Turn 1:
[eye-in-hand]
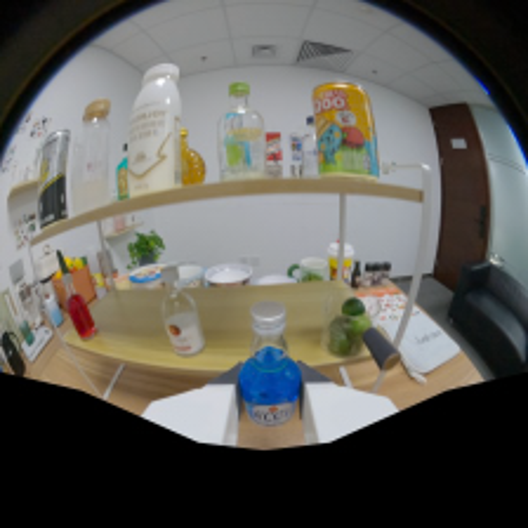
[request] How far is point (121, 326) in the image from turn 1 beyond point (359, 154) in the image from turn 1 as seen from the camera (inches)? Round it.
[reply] 5 inches.
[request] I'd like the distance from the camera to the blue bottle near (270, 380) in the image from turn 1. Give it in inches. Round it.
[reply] 4 inches.
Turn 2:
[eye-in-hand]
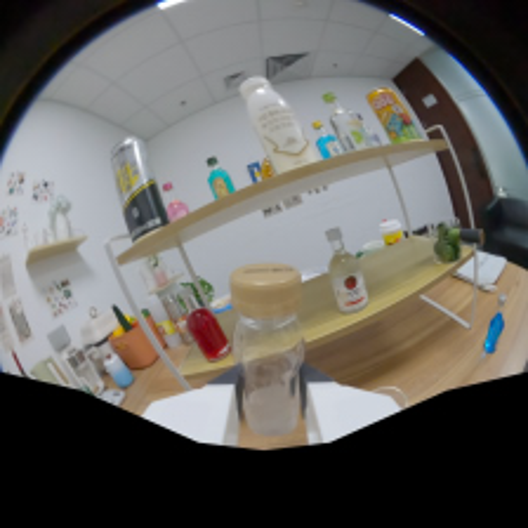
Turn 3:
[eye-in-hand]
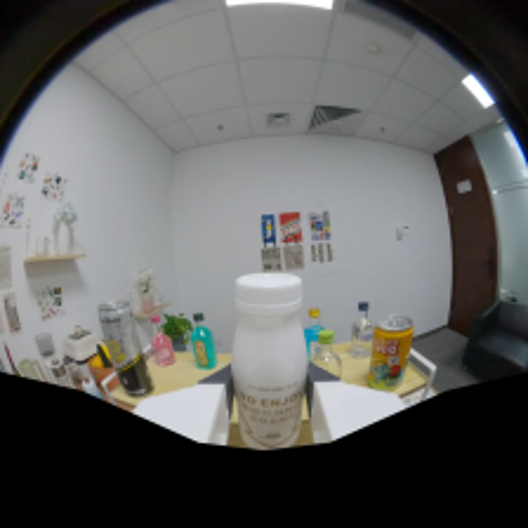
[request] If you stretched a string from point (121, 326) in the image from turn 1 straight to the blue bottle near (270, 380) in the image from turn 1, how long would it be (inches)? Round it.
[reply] 11 inches.
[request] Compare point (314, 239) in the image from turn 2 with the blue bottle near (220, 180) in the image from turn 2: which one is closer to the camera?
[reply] The blue bottle near (220, 180) in the image from turn 2.
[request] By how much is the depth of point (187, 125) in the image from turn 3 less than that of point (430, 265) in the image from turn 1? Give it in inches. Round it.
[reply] 25 inches.
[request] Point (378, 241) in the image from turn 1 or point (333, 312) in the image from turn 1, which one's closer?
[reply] Point (333, 312) in the image from turn 1.
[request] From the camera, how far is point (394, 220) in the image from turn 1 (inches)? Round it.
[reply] 78 inches.
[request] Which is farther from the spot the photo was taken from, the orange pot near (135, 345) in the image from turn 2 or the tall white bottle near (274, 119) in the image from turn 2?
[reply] The orange pot.
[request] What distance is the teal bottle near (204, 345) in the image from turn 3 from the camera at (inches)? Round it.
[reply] 12 inches.
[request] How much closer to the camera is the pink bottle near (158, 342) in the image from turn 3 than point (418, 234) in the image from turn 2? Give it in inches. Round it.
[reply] 11 inches.
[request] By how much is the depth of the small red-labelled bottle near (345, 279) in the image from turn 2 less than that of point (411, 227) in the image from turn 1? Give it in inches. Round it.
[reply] 71 inches.
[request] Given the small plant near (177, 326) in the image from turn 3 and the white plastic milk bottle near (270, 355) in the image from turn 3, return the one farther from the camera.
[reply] The small plant.
